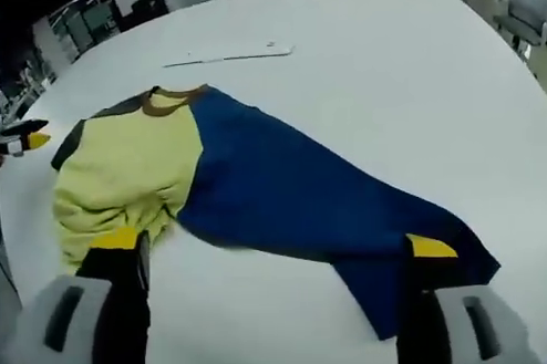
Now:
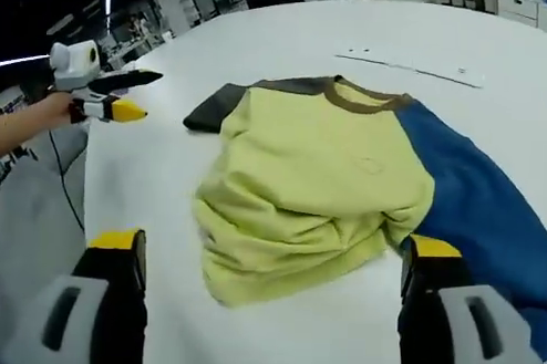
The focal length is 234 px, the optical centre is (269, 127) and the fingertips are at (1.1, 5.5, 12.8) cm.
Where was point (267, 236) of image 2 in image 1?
[82, 230]
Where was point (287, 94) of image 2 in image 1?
[113, 117]
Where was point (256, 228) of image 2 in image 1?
[75, 227]
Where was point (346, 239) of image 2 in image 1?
[132, 221]
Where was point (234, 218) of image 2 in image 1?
[65, 223]
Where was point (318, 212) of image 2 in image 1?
[111, 206]
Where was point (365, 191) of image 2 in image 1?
[140, 181]
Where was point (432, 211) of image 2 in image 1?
[196, 184]
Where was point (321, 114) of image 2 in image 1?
[133, 126]
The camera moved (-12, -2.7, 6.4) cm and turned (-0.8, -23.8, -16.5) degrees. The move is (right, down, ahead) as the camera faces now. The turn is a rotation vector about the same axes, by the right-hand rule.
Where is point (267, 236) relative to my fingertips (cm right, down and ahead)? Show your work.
In image 1: (82, 230)
Lens distortion: too large to triangulate
Estimated depth ≈ 15.5 cm
Right of the camera ≈ -0.2 cm
Down from the camera ≈ 7.8 cm
Offset = (right, down, depth) − fingertips = (-0.2, 7.8, 15.5) − (1.1, 5.5, 12.8) = (-1.3, 2.3, 2.7) cm
Is that point where the fingertips would close? no
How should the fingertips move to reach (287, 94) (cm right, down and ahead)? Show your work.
In image 1: (113, 117)
Lens distortion: too large to triangulate
Estimated depth ≈ 34.9 cm
Right of the camera = (x − centre x) × depth / focal length = (287 − 269) × 34.9 / 234 = 2.7 cm
Down from the camera = (y − centre y) × depth / focal length = (94 − 127) × 34.9 / 234 = -4.9 cm
Offset = (right, down, depth) − fingertips = (2.7, -4.9, 34.9) − (1.1, 5.5, 12.8) = (1.6, -10.4, 22.1) cm
Is that point where the fingertips would close? no
